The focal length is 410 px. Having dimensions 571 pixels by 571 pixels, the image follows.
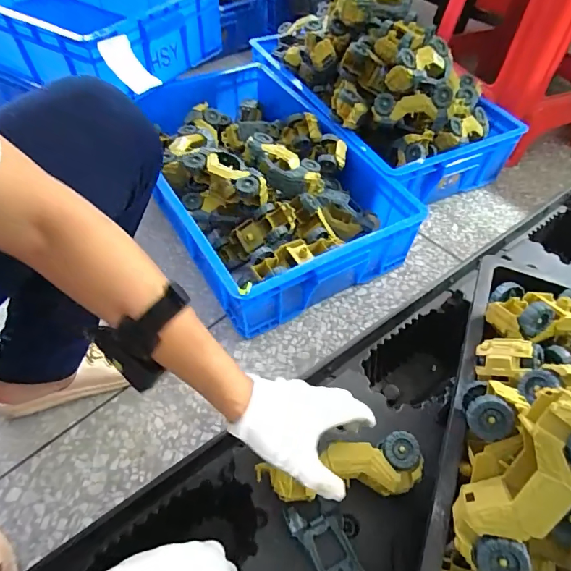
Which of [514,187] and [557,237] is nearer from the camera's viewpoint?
[557,237]

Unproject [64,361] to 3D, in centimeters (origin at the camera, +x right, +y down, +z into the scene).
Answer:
(-28.5, 10.0, 53.4)

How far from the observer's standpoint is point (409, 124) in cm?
80.3

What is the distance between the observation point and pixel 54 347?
1.707 ft

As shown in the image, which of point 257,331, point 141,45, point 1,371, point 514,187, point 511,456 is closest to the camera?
point 511,456

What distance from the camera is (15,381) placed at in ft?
1.817

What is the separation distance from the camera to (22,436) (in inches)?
23.27

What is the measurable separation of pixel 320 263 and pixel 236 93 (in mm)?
580

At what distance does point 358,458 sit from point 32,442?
0.474 metres

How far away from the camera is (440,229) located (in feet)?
2.819

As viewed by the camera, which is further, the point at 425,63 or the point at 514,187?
the point at 514,187

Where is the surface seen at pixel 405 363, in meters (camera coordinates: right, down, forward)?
(0.200, 0.130, 0.655)

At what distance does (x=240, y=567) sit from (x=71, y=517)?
0.907ft

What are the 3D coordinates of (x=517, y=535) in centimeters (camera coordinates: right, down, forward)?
(18.0, 19.3, 29.4)

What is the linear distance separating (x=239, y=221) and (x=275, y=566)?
51.7 centimetres

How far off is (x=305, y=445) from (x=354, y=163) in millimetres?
602

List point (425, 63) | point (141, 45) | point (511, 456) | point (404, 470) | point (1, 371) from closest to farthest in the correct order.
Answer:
point (511, 456) → point (404, 470) → point (1, 371) → point (425, 63) → point (141, 45)

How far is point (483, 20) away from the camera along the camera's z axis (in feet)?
4.097

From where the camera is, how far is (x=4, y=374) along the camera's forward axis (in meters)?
0.551

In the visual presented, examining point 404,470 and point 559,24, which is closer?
point 404,470

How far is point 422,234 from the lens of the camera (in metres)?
0.850

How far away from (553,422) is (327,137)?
65.3cm

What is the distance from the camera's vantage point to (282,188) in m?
0.758
